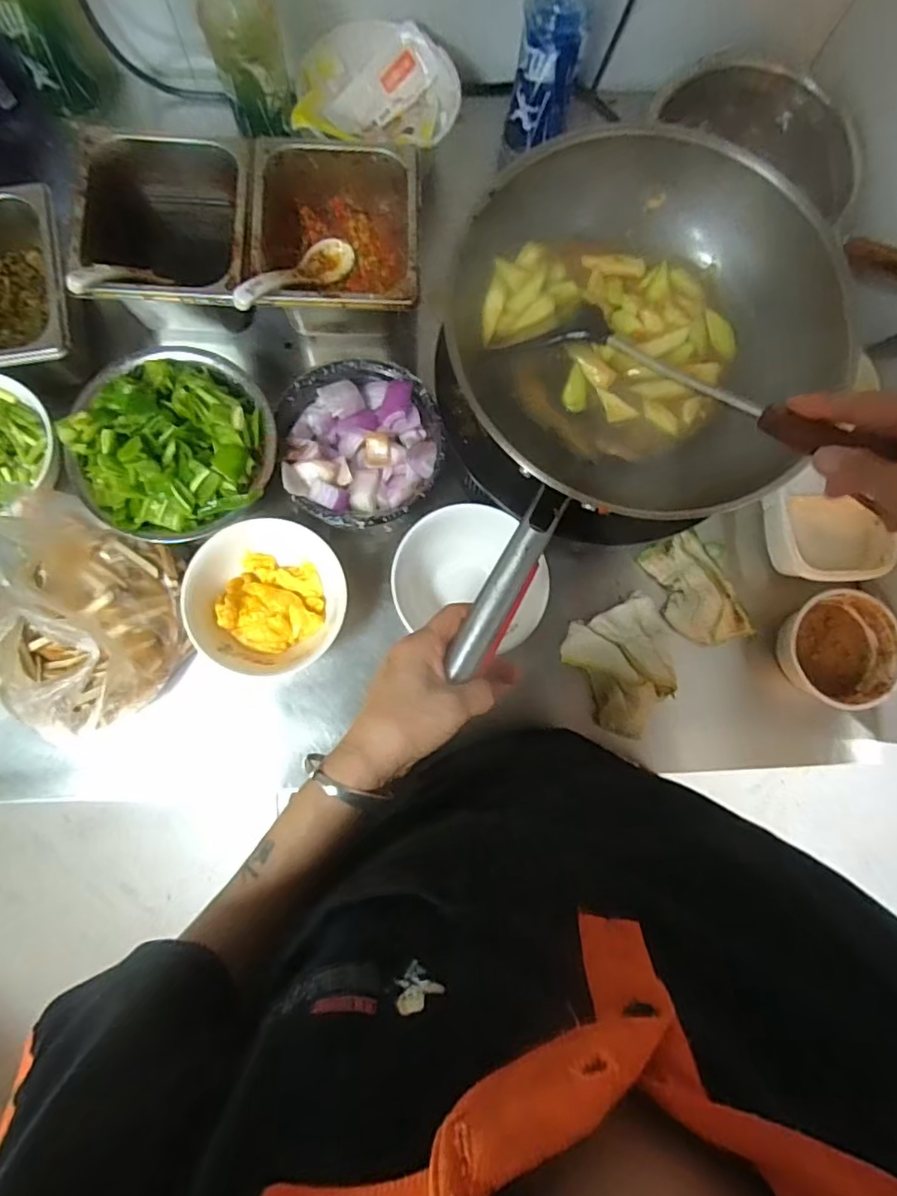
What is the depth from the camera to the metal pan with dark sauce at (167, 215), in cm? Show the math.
Edge pixels: (74, 215), (246, 215)
True size parallel to the image plane ≈ 17.1 cm
Size in pixels = 246 - 74 = 172 px
Focal length ≈ 590 px
Depth = focal length · true size / size in pixels = 590 · 17.1 / 172 = 58.7 cm
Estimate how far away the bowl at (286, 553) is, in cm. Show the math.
Edge pixels: (180, 597), (348, 597)
True size parallel to the image plane ≈ 16.2 cm
Size in pixels = 348 - 180 = 168 px
Depth = focal length · true size / size in pixels = 590 · 16.2 / 168 = 56.9 cm
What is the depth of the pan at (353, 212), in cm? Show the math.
Edge pixels: (309, 140), (309, 365)
True size parallel to the image plane ≈ 23.3 cm
Size in pixels = 365 - 140 = 225 px
Depth = focal length · true size / size in pixels = 590 · 23.3 / 225 = 61.1 cm
